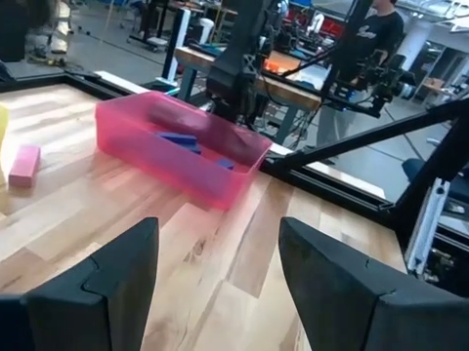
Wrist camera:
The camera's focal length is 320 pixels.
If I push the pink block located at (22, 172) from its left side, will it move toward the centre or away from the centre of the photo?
toward the centre
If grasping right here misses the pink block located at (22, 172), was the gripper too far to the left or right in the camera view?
right
